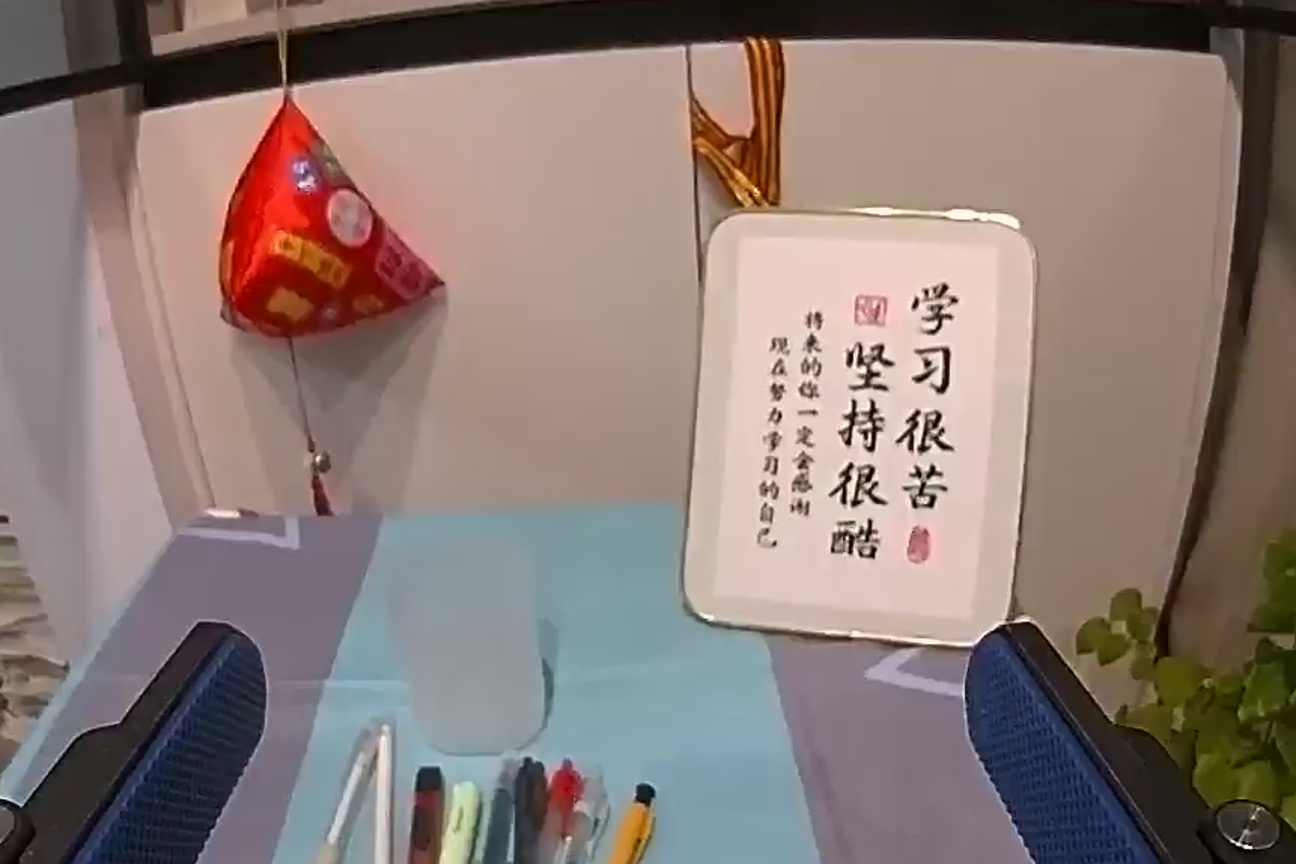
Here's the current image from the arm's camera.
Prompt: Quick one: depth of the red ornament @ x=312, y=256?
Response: 27.1 inches

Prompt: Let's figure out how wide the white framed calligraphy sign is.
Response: 7.4 inches

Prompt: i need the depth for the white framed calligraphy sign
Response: 20.0 inches

